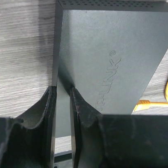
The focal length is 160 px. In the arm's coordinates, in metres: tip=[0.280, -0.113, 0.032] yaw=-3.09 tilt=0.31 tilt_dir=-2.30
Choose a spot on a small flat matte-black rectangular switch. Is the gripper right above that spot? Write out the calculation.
Small flat matte-black rectangular switch: pixel (111, 44)
Going straight down, the gripper lands at: (63, 89)
Gap right in the picture ≈ 0.036 m
Gap up in the picture ≈ 0.045 m
Picture right, in the arm's axes = (cos(yaw), sin(yaw)) = (cos(-3.09), sin(-3.09)) = (-0.999, -0.052)
Picture up, in the arm's axes = (-sin(yaw), cos(yaw)) = (0.052, -0.999)
Move = gap right × picture right + gap up × picture up = 0.036 × (-0.999, -0.052) + 0.045 × (0.052, -0.999) = (-0.034, -0.047) m
Target = tip + move = (0.280, -0.113) + (-0.034, -0.047) = (0.246, -0.160) m
Length of the move = √((-0.034)² + (-0.047)²) = 0.058 m
Lined up (within 0.02 m)? 0.058 ≥ 0.02, so no
